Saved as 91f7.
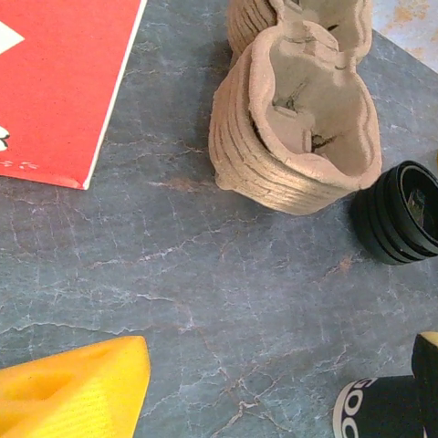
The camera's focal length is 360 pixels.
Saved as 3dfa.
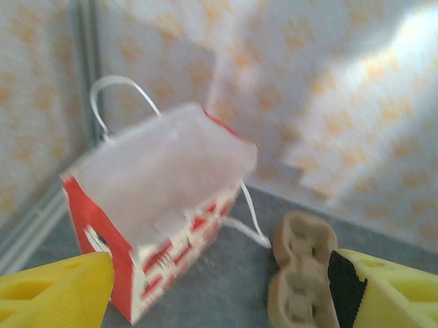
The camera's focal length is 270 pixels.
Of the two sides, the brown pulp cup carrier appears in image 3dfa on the right.
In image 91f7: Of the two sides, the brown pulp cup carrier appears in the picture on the right.
